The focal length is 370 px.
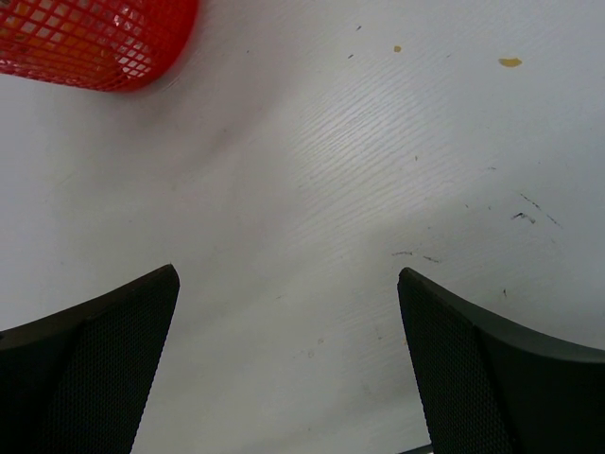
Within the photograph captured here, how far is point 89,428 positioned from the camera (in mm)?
89

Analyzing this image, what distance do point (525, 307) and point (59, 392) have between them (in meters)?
0.278

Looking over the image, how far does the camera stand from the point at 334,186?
0.303 m

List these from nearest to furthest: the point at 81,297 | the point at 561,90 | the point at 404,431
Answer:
the point at 561,90 < the point at 404,431 < the point at 81,297

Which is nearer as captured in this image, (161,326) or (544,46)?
(161,326)

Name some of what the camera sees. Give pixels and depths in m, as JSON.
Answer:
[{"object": "bin", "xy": [89, 43], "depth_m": 0.285}]

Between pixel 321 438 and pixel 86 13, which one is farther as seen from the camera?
pixel 321 438

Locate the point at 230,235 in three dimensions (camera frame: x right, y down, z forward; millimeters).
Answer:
(-66, 2, 340)

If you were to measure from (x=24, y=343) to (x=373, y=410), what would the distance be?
0.939ft

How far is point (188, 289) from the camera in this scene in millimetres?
360

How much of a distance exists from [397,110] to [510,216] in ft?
0.370

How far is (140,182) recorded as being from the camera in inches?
14.67

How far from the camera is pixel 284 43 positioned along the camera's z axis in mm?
310

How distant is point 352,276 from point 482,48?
19.2 centimetres

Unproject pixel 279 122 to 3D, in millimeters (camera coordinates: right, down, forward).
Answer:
(-20, -94, 316)

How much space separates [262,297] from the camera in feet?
1.090

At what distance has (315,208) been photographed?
1.015 ft

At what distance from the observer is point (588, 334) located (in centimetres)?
24.8
